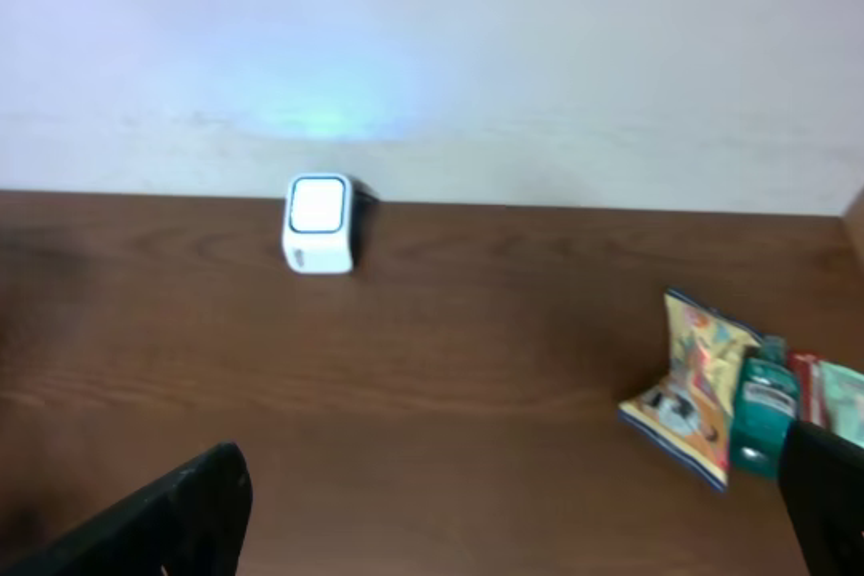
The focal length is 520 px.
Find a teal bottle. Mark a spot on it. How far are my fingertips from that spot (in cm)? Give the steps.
Where the fingertips would meet: pixel (499, 476), depth ≈ 9.5 cm
Teal bottle: pixel (762, 418), depth ≈ 60.6 cm
Ahead = object depth − fingertip depth = 60.6 − 9.5 = 51.1 cm
Right of the fingertips ≈ 30.7 cm
Down from the fingertips ≈ 12.1 cm
Total distance = √(ahead² + right² + down²) = √(51.1² + 30.7² + 12.1²) = 60.8 cm
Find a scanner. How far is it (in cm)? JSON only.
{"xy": [319, 224], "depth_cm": 70.3}
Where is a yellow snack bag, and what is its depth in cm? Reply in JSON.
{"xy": [696, 384], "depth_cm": 58.2}
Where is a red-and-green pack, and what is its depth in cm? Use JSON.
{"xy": [840, 399], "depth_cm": 62.6}
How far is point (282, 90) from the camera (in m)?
0.669
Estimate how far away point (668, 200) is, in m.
0.815
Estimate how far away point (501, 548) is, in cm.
54.5
